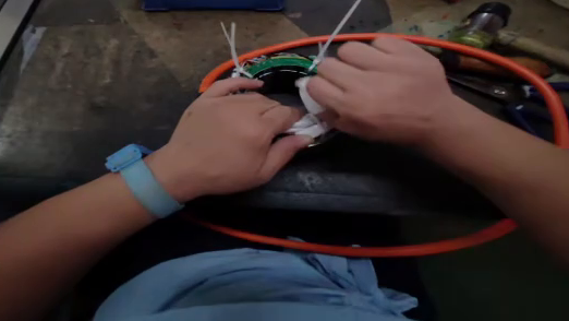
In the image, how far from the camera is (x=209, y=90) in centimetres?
25.3

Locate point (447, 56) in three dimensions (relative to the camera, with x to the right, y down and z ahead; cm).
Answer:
(17.6, -14.8, 36.9)

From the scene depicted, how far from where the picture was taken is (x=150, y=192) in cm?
23.7

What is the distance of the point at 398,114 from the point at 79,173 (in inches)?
12.44

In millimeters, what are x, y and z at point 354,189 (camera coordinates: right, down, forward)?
(63, 33, 358)

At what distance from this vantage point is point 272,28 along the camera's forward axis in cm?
39.1

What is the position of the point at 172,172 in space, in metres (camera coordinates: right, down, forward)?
(-0.080, 0.011, 0.244)

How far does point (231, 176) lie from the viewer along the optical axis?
9.70 inches

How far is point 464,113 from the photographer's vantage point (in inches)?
9.48

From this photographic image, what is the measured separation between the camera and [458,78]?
379 millimetres

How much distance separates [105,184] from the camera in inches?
9.70

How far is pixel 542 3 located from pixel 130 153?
1.727ft

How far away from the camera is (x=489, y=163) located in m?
0.238

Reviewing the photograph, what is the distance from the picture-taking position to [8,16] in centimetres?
38.0
